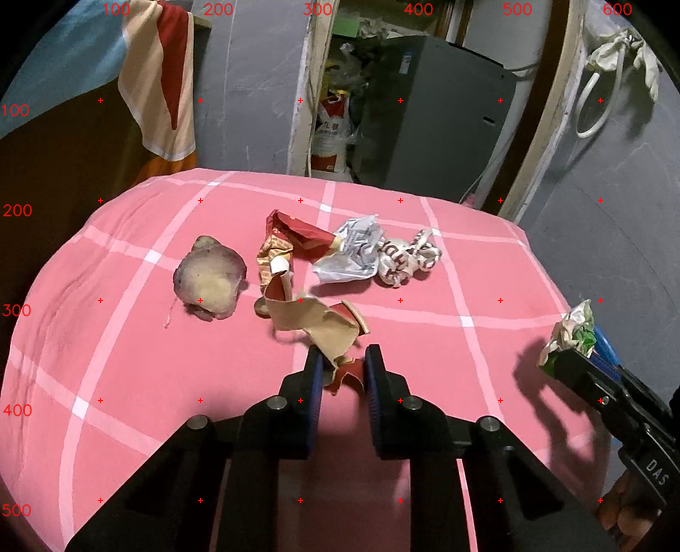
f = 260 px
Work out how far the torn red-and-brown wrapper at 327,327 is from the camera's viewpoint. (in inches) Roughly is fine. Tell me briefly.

Somewhere near 4 inches.

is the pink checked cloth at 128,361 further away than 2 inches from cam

yes

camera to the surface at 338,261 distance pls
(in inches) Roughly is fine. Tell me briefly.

I'd estimate 6 inches.

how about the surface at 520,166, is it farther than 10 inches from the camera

yes

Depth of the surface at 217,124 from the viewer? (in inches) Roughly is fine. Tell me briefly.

18 inches from the camera.

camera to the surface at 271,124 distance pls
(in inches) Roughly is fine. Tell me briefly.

Around 19 inches.

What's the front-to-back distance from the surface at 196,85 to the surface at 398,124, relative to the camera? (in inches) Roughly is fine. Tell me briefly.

It's 19 inches farther away.

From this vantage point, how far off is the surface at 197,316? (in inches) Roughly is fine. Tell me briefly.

It's roughly 5 inches from the lens.

